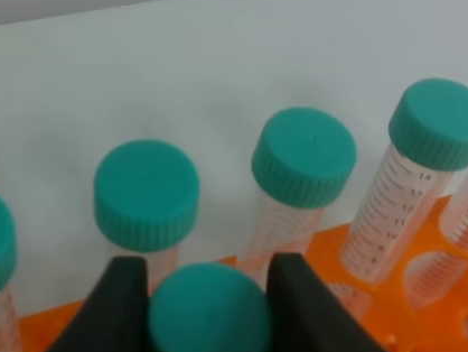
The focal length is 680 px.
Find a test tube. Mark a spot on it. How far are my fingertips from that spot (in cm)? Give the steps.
Where the fingertips would meet: at (208, 305), depth ≈ 12.4 cm
Test tube: at (147, 179), depth ≈ 11.5 cm
Forward = object depth - fingertip depth = 11.5 - 12.4 = -0.9 cm
Right of the fingertips ≈ -1.1 cm
Down from the fingertips ≈ -2.3 cm
Distance = √(forward² + right² + down²) = √((-0.9)² + (-1.1)² + (-2.3)²) = 2.7 cm
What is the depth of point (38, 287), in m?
0.22
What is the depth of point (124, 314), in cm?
9.8
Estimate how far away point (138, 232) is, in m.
0.11
